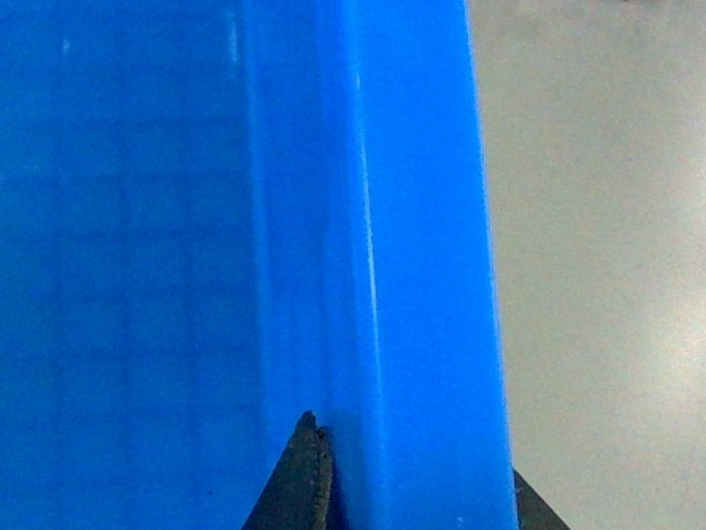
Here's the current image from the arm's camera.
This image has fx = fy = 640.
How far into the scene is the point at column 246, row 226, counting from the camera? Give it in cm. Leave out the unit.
22.9
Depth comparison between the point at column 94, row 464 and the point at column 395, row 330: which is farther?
point at column 94, row 464
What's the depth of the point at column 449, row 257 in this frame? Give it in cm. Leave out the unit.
7.2
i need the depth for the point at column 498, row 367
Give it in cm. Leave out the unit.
7.0
